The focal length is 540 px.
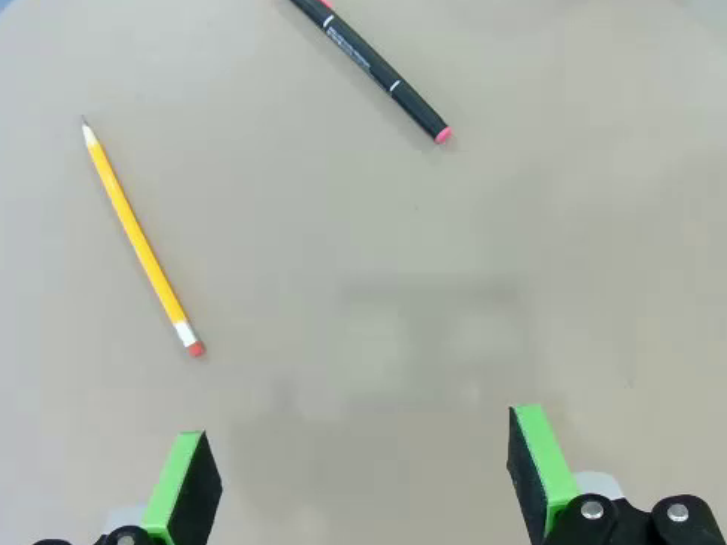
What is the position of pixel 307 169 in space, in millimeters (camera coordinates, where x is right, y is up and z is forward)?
(-27, 51, 263)

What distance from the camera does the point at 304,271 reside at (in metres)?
0.257

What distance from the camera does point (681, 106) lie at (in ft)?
0.786

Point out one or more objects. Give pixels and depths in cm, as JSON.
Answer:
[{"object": "orange-yellow pencil", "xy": [140, 241], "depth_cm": 26.5}]

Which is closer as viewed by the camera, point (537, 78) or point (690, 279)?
point (690, 279)

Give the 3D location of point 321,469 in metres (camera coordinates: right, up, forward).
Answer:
(-0.020, -0.094, 0.245)

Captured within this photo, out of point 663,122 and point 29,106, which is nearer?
point 663,122

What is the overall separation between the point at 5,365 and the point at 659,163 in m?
0.385

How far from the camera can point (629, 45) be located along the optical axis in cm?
24.7

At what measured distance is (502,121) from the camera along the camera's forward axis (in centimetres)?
25.2

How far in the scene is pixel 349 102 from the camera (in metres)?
0.264

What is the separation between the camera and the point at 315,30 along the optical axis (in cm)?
27.2

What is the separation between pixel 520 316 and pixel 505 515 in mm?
95

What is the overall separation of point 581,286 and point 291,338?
139 mm

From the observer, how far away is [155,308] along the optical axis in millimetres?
266

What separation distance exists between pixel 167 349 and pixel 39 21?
25.6cm

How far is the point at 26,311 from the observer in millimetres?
279

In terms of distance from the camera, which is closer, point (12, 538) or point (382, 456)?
point (382, 456)
